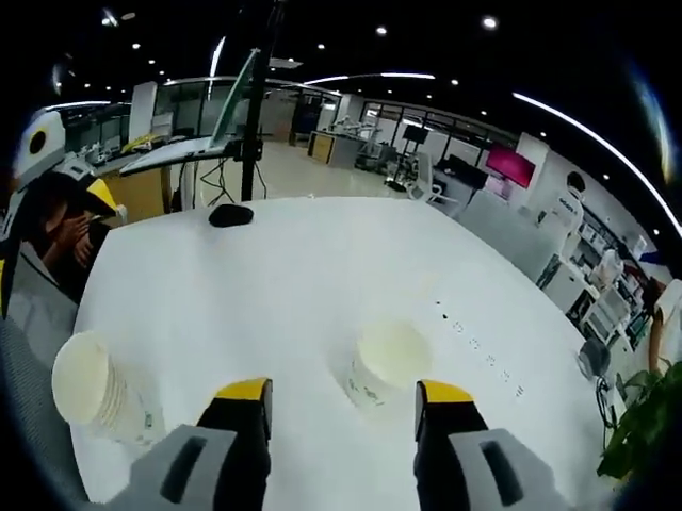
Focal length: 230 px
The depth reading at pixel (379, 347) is 188 mm.
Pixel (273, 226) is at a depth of 475 mm.
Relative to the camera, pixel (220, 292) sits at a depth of 291 mm.
